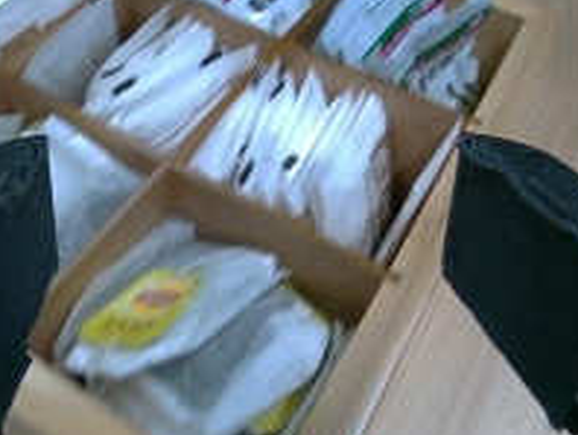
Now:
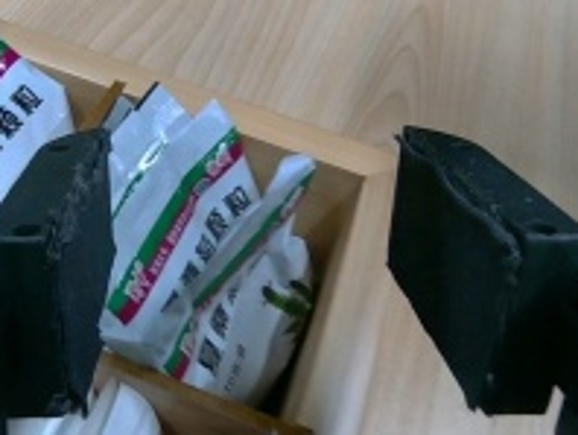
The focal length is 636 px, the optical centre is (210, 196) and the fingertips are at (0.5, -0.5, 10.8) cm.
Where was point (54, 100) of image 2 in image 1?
out of view
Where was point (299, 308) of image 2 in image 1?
[468, 102]
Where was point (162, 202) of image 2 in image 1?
[393, 17]
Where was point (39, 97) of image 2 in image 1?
out of view
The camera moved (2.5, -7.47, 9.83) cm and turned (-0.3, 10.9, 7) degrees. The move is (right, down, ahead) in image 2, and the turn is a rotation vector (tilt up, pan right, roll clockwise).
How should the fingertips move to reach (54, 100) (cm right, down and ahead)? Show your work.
Same point in image 1: out of view, so can't triangulate
Depth ≈ 16.8 cm
Right of the camera = (x − centre x) × depth ÷ focal length = (54 − 210) × 16.8 ÷ 636 = -4.1 cm
Down from the camera = (y − centre y) × depth ÷ focal length = (100 − 196) × 16.8 ÷ 636 = -2.5 cm
Offset = (right, down, depth) − fingertips = (-4.1, -2.5, 16.8) − (0.5, -0.5, 10.8) = (-4.6, -2.0, 6.0) cm
Between the fingers? no
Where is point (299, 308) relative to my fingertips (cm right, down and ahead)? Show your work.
Same point in image 1: (468, 102)
Lens distortion: small
Corrected for the turn = (468, 102) rotated by (0.3, -10.9, -7) degrees = (324, 82)
Parallax in y = 82 − 308 = -226 px
Pixels from centre = 82 − 196 = -114 px
Depth = (focal length × move down − pixels from centre × move ahead) ÷ parallax = (636 × (-7.47) − (-114) × 9.83) ÷ (-226) = (-4750.92 − (-1120.62)) ÷ (-226) = -3630.3 ÷ (-226) = 16.1 cm
Right of the camera = (x − centre x) × depth ÷ focal length = (299 − 210) × 16.1 ÷ 636 = 2.3 cm
Down from the camera = (y − centre y) × depth ÷ focal length = (308 − 196) × 16.1 ÷ 636 = 2.8 cm
Offset = (right, down, depth) − fingertips = (2.3, 2.8, 16.1) − (0.5, -0.5, 10.8) = (1.8, 3.3, 5.3) cm
Between the fingers? no
